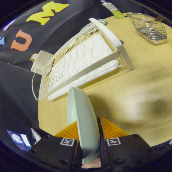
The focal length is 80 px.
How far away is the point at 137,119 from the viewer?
12.7cm

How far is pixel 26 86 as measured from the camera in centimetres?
72.1

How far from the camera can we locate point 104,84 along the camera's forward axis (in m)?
0.212

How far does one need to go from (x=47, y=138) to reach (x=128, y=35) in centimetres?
37.2

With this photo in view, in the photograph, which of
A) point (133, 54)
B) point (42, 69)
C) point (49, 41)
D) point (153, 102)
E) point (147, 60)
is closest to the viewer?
point (153, 102)

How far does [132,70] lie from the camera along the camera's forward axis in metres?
0.166

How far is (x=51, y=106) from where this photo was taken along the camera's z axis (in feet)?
1.183

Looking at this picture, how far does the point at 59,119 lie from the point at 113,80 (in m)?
0.277

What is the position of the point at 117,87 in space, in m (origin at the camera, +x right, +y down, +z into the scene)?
(0.080, 0.005, 0.184)

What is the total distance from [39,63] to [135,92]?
1.896 feet

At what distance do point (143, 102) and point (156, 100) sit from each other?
0.116ft

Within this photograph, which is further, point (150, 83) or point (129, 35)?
point (129, 35)

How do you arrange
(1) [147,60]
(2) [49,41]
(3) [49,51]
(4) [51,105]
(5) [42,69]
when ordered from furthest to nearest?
(3) [49,51] > (2) [49,41] > (5) [42,69] > (4) [51,105] > (1) [147,60]

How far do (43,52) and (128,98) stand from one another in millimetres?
679

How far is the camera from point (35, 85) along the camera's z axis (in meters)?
0.835

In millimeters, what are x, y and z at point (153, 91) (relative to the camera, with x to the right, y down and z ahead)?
(149, 13, 123)

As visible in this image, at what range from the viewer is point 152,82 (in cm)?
12.7

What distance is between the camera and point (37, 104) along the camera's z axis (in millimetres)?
758

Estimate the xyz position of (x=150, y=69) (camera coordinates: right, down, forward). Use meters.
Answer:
(0.157, -0.048, 0.135)

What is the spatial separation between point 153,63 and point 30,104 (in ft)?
3.407

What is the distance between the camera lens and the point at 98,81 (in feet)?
0.755

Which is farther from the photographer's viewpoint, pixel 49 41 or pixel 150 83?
pixel 49 41

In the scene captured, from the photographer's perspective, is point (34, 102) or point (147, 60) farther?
point (34, 102)
